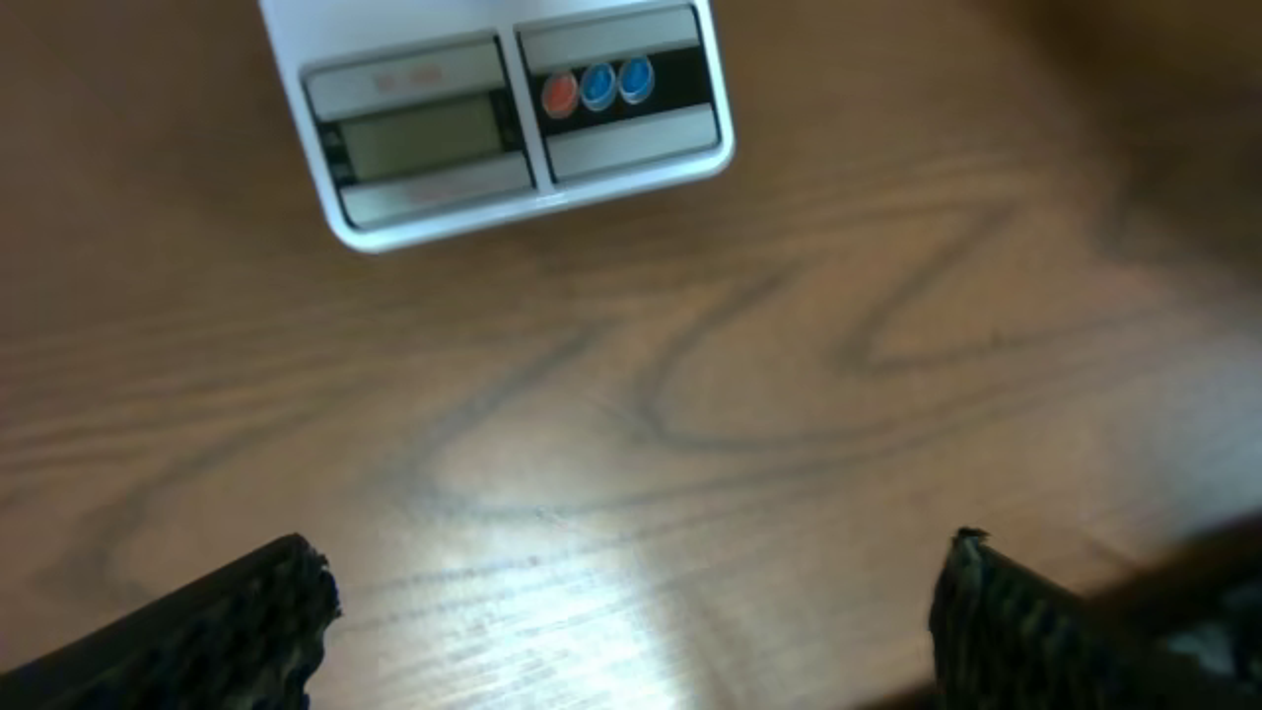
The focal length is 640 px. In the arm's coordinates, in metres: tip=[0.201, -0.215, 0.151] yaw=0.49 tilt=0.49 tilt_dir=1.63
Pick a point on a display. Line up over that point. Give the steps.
Display: at (409, 141)
Spot straight below the gripper: (545, 436)
Error right in the image: about -0.050 m
Error up in the image: about 0.107 m
Image right, in the arm's axes = (cos(yaw), sin(yaw)) = (cos(0.49), sin(0.49)) = (0.882, 0.471)
Image up, in the arm's axes = (-sin(yaw), cos(yaw)) = (-0.471, 0.882)
Move = error right * image right + error up * image up = -0.050 * (0.882, 0.471) + 0.107 * (-0.471, 0.882) = (-0.094, 0.071) m
New position = tip + move = (0.201, -0.215) + (-0.094, 0.071) = (0.107, -0.144) m
Distance to move = sqrt((-0.094)^2 + 0.071^2) = 0.118 m
Lined up before moving (within 0.02 m)? 0.118 >= 0.02, so no
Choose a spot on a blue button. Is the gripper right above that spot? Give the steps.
Blue button: at (598, 91)
Spot straight below the gripper: (545, 436)
Error right in the image: about 0.016 m
Error up in the image: about 0.128 m
Image right, in the arm's axes = (cos(yaw), sin(yaw)) = (cos(0.49), sin(0.49)) = (0.882, 0.471)
Image up, in the arm's axes = (-sin(yaw), cos(yaw)) = (-0.471, 0.882)
Move = error right * image right + error up * image up = 0.016 * (0.882, 0.471) + 0.128 * (-0.471, 0.882) = (-0.046, 0.120) m
New position = tip + move = (0.201, -0.215) + (-0.046, 0.120) = (0.155, -0.095) m
Distance to move = sqrt((-0.046)^2 + 0.120^2) = 0.129 m
Lined up (within 0.02 m)? 0.129 >= 0.02, so no
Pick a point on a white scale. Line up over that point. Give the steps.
White scale: at (493, 111)
Spot straight below the gripper: (545, 436)
Error right in the image: about -0.021 m
Error up in the image: about 0.119 m
Image right, in the arm's axes = (cos(yaw), sin(yaw)) = (cos(0.49), sin(0.49)) = (0.882, 0.471)
Image up, in the arm's axes = (-sin(yaw), cos(yaw)) = (-0.471, 0.882)
Move = error right * image right + error up * image up = -0.021 * (0.882, 0.471) + 0.119 * (-0.471, 0.882) = (-0.075, 0.095) m
New position = tip + move = (0.201, -0.215) + (-0.075, 0.095) = (0.126, -0.120) m
Distance to move = sqrt((-0.075)^2 + 0.095^2) = 0.121 m
Lined up before moving (within 0.02 m)? 0.121 >= 0.02, so no
